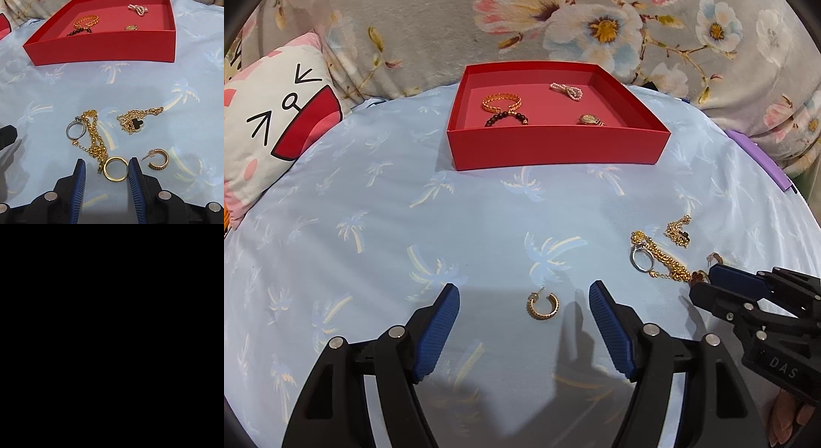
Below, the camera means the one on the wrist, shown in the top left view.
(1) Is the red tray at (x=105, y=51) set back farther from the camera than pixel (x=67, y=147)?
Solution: Yes
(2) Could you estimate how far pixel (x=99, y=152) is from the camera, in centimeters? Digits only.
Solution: 14.0
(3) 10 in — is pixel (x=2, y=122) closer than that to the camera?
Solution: Yes
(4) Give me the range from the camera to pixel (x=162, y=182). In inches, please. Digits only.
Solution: 4.5
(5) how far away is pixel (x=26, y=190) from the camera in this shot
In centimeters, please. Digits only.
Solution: 12.2
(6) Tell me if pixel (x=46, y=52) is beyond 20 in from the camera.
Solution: No
